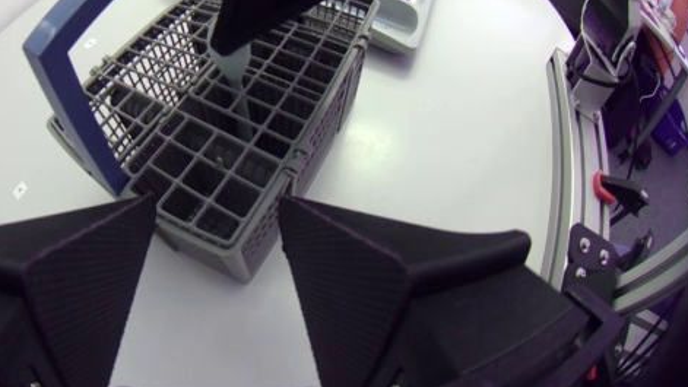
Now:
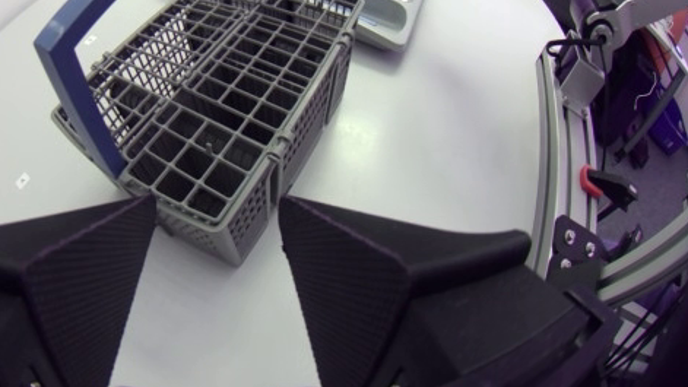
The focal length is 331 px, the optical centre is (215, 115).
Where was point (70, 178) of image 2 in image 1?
[69, 188]
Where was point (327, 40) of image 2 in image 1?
[343, 43]
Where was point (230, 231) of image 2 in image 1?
[241, 252]
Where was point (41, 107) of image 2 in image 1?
[38, 115]
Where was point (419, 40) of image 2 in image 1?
[430, 42]
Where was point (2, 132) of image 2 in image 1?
[0, 137]
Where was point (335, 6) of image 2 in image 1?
[348, 8]
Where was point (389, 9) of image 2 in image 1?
[400, 11]
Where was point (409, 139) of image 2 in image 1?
[422, 146]
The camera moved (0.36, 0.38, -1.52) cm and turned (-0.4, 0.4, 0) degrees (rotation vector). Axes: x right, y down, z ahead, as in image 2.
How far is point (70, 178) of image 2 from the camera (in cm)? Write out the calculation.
In image 1: (69, 188)
Lens distortion: too large to triangulate
Estimated depth ≈ 32.2 cm
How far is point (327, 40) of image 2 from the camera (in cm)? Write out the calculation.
In image 1: (343, 43)
Lens distortion: too large to triangulate
Estimated depth ≈ 21.9 cm
